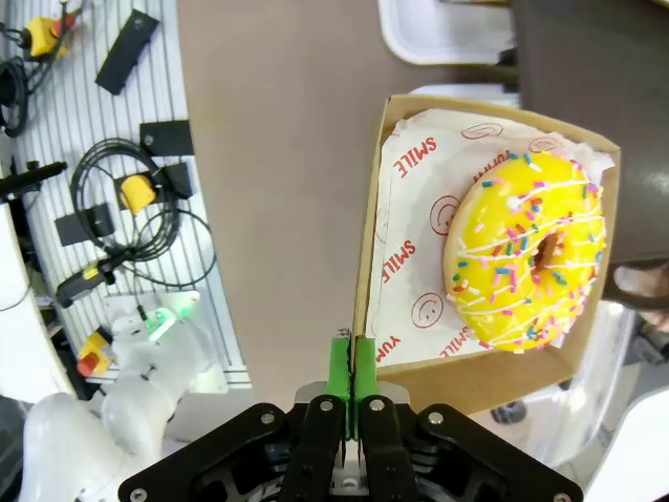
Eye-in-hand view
Q1. what is distance of the yellow sprinkled donut located at (523, 252) to the camera
A1. Approximately 14.6 cm.

Q2. how far away is the cardboard box located at (387, 241) from the camera in this shot
A2. Approximately 16.7 cm.

Q3. Next: the spot at (65, 231) or the spot at (569, 307), which is closer to the camera?
A3. The spot at (569, 307).

Q4. What's the range from the camera to the spot at (241, 342)?
A4. Approximately 53.1 cm.

Q5. The spot at (131, 142) is less than 26 cm from camera, true?
A5. No.

Q6. Is the gap between the camera and the spot at (166, 396) smaller than 110 cm?
A6. Yes.

Q7. What's the depth of the spot at (467, 295) in this frame?
A7. Approximately 15.8 cm.

